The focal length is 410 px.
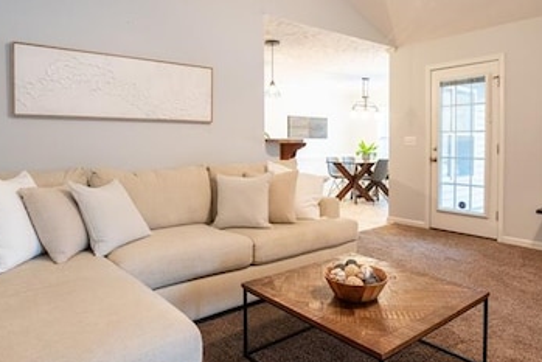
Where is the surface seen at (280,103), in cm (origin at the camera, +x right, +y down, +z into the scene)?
(19, -151, 801)

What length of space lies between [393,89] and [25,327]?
485 centimetres

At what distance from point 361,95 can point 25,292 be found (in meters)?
8.50

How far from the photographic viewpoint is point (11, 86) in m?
2.58

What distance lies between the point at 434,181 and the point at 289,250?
2.85m

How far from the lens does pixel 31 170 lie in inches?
105

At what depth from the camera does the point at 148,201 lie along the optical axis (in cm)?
269

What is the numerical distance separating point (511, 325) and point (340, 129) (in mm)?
6988

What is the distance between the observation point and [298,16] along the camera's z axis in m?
4.06

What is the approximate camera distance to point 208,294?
236 centimetres

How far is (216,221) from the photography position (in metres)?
2.84

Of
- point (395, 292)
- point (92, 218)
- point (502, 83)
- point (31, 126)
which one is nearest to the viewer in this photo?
point (395, 292)

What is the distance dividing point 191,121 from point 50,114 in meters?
1.04

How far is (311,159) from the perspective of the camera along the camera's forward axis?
28.2 feet

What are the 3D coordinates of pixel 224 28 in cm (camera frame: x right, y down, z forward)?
(-40, -130, 353)

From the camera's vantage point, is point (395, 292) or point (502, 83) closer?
point (395, 292)

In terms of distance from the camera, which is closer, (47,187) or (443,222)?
(47,187)

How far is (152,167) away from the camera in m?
3.20

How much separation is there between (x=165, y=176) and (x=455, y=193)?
3.41m

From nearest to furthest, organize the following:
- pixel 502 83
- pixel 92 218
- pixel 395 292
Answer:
pixel 395 292
pixel 92 218
pixel 502 83

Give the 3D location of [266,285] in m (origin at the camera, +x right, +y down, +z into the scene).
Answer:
(-0.02, 0.49, 1.89)

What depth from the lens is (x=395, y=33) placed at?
4.89 m

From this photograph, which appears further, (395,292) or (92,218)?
(92,218)
